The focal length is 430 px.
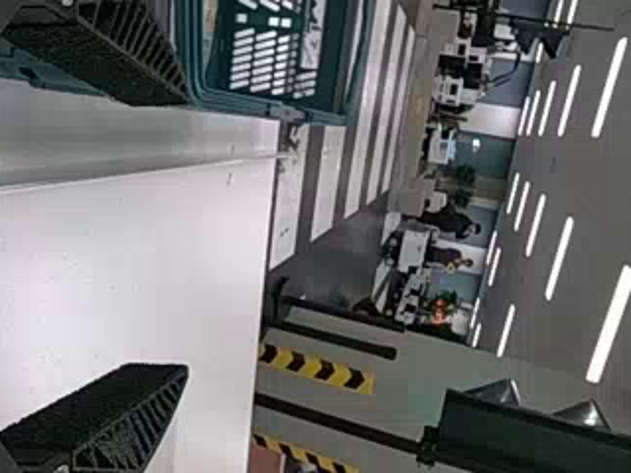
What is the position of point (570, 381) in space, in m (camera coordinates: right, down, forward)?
(1.739, 0.992, 2.760)

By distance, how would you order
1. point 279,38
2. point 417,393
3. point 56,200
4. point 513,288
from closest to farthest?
1. point 56,200
2. point 279,38
3. point 417,393
4. point 513,288

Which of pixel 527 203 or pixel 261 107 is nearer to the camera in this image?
pixel 261 107

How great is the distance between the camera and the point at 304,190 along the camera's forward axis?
3043mm

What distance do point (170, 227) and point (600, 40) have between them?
7.946 meters

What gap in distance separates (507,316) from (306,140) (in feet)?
23.755

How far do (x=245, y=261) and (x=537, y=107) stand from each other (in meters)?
11.825

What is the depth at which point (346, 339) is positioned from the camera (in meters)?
2.521

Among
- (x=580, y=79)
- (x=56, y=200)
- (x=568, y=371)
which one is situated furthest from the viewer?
(x=580, y=79)

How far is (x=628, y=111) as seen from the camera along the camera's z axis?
178.36 inches

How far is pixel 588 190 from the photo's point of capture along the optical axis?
17.473 feet

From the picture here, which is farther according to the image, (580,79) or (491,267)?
(491,267)

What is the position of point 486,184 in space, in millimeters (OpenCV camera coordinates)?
(4775, -1465, 11583)

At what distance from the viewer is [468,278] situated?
37.583 feet

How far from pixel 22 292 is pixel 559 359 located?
231.77 inches

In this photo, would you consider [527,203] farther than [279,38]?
Yes

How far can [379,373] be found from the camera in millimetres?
2654

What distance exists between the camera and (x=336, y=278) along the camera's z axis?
4534 millimetres

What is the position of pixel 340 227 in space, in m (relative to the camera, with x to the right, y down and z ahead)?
(0.252, -0.088, 4.240)

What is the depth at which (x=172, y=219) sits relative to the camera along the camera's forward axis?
0.486m

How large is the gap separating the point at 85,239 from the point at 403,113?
20.581 ft

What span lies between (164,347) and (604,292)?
476.4 cm

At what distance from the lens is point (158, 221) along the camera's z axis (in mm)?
466
